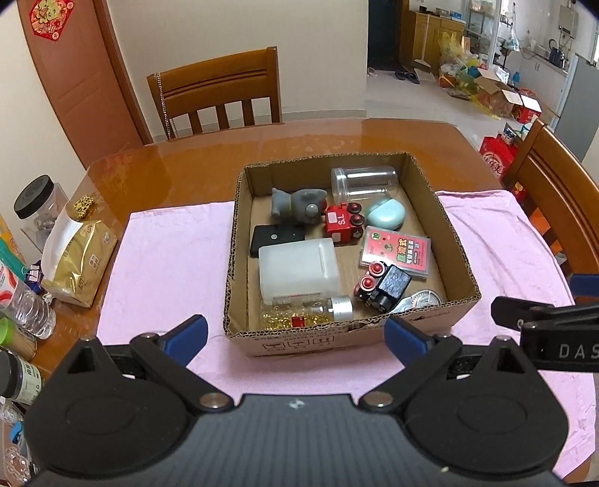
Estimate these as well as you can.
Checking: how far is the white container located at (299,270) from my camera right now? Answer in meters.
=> 0.29 m.
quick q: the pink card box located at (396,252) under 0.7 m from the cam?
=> Yes.
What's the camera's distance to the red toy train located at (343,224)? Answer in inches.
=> 13 in.
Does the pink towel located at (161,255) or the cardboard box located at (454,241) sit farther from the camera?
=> The pink towel.
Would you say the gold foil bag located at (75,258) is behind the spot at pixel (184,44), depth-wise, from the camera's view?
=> No.
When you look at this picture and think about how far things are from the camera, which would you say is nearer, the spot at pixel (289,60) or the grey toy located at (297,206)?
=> The grey toy located at (297,206).
